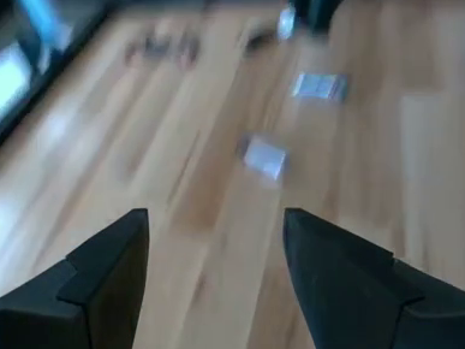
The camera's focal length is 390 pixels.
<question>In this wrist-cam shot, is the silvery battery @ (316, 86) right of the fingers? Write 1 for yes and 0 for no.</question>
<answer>1</answer>
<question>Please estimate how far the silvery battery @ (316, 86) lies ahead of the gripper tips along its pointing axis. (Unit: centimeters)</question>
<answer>About 28.9 centimeters.</answer>
